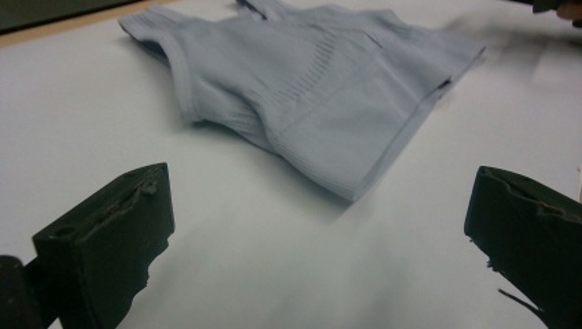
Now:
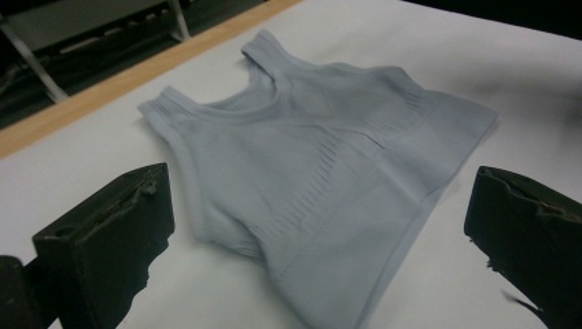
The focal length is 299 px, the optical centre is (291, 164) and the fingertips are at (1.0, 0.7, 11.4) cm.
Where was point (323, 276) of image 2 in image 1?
[325, 139]
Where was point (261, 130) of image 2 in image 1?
[256, 27]
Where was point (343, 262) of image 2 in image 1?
[346, 133]
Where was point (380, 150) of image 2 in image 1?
[379, 49]
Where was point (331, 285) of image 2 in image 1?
[334, 148]
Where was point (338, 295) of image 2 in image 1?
[342, 157]
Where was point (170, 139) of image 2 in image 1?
[156, 36]
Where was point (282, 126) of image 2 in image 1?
[277, 26]
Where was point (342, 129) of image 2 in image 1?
[341, 28]
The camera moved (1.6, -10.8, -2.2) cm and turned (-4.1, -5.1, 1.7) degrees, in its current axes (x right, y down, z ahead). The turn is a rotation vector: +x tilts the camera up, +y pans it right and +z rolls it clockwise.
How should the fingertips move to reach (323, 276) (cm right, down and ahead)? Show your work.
Same point in image 1: (325, 139)
Lens distortion: small
Corrected for the turn = (325, 139) rotated by (4.1, 5.1, -1.7) degrees = (352, 115)
Shift in y = 115 − 276 = -161 px
Pixels from centre = 115 − 164 = -49 px
Depth = (focal length × move down − pixels from centre × move ahead) / shift = (299 × (-10.8) − (-49) × (-2.2)) / (-161) = (-3229.2 − 107.8) / (-161) = -3337 / (-161) = 20.7 cm
Right of the camera = (x − centre x) × depth / focal length = (323 − 291) × 20.7 / 299 = 2.2 cm
Down from the camera = (y − centre y) × depth / focal length = (276 − 164) × 20.7 / 299 = 7.8 cm
Offset = (right, down, depth) − fingertips = (2.2, 7.8, 20.7) − (1.0, 0.7, 11.4) = (1.2, 7.1, 9.3) cm
Between the fingers? no
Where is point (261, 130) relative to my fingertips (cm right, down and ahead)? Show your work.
Same point in image 1: (256, 27)
Lens distortion: small
Corrected for the turn = (256, 27) rotated by (4.1, 5.1, -1.7) degrees = (278, 2)
Shift in y = 2 − 130 = -128 px
Pixels from centre = 2 − 164 = -162 px
Depth = (focal length × move down − pixels from centre × move ahead) / shift = (299 × (-10.8) − (-162) × (-2.2)) / (-128) = (-3229.2 − 356.4) / (-128) = -3585.6 / (-128) = 28.0 cm
Right of the camera = (x − centre x) × depth / focal length = (261 − 291) × 28.0 / 299 = -2.8 cm
Down from the camera = (y − centre y) × depth / focal length = (130 − 164) × 28.0 / 299 = -3.2 cm
Offset = (right, down, depth) − fingertips = (-2.8, -3.2, 28.0) − (1.0, 0.7, 11.4) = (-3.8, -3.9, 16.6) cm
Between the fingers? no
